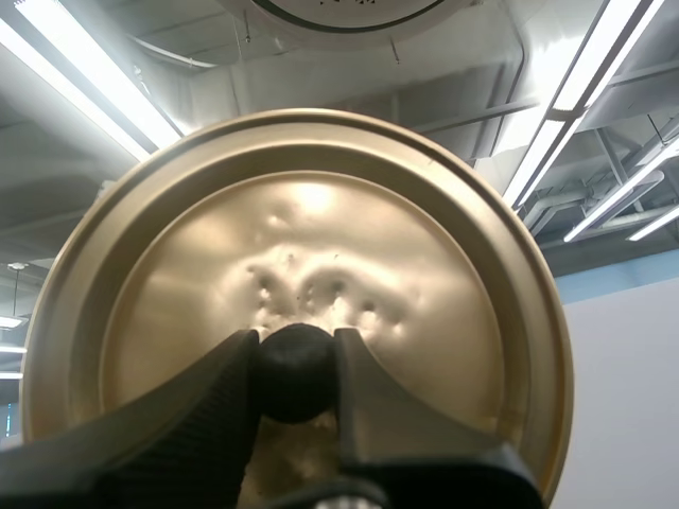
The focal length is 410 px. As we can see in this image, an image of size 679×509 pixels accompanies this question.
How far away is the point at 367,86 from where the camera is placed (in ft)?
6.348

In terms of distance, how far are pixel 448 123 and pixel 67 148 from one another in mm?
1936

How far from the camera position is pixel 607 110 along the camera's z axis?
7.484 ft

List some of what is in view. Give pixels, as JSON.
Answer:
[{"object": "lid", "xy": [318, 232]}]

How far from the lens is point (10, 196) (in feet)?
7.453

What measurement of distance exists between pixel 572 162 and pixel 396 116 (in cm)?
206.2

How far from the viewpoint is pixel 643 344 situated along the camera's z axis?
43.7cm

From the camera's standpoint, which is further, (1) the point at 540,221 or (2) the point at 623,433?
(1) the point at 540,221

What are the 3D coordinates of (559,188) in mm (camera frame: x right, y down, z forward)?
(1992, -610, 3843)

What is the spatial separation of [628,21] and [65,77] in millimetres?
1850

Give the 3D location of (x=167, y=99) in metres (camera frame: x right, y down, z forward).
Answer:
(-0.861, -0.739, 1.961)

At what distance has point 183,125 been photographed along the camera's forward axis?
2.016 m

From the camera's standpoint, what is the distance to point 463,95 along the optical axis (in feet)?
6.621

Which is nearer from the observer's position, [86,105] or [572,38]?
[86,105]

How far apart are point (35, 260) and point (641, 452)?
140.89 inches

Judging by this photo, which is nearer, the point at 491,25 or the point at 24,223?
the point at 491,25

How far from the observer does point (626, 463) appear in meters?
0.418

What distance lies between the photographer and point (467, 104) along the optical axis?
2.076 m
